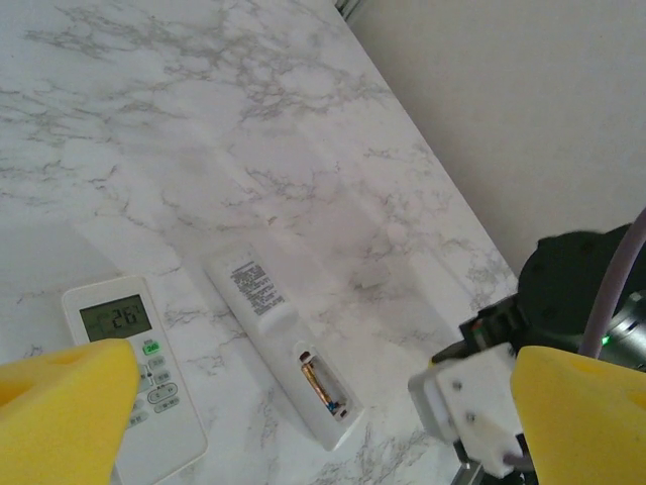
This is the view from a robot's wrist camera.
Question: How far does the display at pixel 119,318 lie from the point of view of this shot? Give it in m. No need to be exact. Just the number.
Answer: 0.26

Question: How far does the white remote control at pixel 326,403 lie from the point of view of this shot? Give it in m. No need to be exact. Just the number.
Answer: 0.32

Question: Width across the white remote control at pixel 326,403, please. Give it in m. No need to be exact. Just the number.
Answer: 0.05

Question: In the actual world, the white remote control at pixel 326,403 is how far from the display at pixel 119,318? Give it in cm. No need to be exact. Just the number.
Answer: 17

